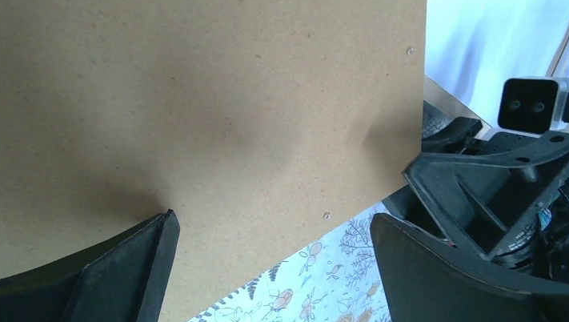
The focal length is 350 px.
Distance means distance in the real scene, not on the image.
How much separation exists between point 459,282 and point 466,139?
0.22 meters

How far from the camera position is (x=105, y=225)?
0.432 feet

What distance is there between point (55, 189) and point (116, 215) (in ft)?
0.08

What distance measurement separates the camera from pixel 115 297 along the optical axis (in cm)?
9.2

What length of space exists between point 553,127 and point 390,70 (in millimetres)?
159

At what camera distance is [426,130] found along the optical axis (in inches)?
12.00

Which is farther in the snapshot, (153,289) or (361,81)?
(361,81)

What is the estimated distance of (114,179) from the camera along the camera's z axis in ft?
0.42

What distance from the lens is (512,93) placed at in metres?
0.28

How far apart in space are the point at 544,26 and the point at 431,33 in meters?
0.27

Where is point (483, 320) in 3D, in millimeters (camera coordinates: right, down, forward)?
(40, 32, 68)

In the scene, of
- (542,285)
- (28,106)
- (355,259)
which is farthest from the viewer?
(355,259)

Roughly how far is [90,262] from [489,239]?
210 millimetres

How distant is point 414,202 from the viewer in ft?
0.86

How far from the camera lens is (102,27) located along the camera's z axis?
11.1cm

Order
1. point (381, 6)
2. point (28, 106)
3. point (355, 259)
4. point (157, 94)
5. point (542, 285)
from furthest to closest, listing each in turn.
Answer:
point (355, 259) → point (381, 6) → point (157, 94) → point (28, 106) → point (542, 285)

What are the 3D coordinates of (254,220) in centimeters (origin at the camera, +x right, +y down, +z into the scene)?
(-1.6, 3.1, 17.8)

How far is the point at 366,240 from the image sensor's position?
11.93 inches

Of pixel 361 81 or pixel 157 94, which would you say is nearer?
pixel 157 94

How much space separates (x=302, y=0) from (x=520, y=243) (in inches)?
8.48

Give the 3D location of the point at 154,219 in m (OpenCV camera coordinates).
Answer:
(-0.049, 0.022, 0.128)

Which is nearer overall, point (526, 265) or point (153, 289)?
point (153, 289)

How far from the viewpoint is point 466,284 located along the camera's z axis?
74 millimetres
